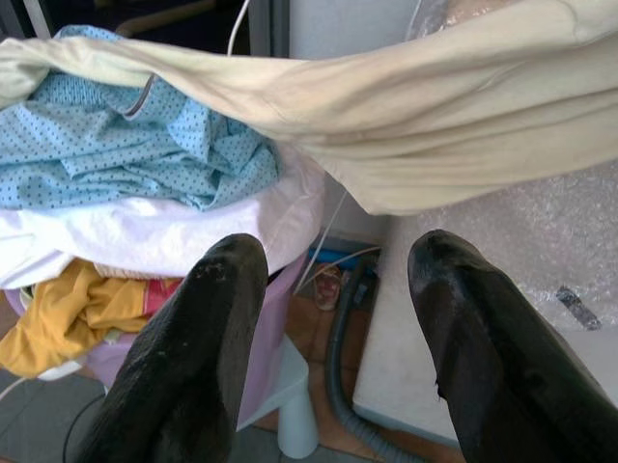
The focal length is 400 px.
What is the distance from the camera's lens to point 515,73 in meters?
0.237

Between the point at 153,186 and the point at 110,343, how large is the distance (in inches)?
5.71

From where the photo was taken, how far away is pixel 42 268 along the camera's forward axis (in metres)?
0.341

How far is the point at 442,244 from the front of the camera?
9.0 centimetres

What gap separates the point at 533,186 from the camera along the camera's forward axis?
1.250 feet

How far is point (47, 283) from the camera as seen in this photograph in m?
0.333

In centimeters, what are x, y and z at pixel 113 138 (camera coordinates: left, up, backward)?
(16.6, 7.7, -32.5)

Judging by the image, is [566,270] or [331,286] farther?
[331,286]

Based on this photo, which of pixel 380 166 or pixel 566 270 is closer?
pixel 380 166

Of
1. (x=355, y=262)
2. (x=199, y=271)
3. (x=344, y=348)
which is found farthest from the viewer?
(x=355, y=262)

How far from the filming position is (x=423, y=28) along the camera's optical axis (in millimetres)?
370

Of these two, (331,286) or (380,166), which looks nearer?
(380,166)

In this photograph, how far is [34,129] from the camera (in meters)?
0.316

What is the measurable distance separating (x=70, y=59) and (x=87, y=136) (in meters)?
0.078

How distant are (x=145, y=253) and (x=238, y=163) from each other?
117mm

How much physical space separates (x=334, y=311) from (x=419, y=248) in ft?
3.131

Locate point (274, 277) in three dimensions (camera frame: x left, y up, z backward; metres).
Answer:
(0.039, -0.048, -0.408)

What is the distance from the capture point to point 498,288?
0.227 feet

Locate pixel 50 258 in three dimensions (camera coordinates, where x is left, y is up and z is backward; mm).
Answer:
(228, -24, -339)

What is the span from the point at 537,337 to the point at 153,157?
0.336 metres

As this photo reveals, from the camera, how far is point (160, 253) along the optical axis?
0.351 metres

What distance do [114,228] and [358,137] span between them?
22.0 cm

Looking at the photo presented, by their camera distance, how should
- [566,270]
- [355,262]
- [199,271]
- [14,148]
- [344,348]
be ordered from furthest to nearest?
[355,262]
[344,348]
[566,270]
[14,148]
[199,271]
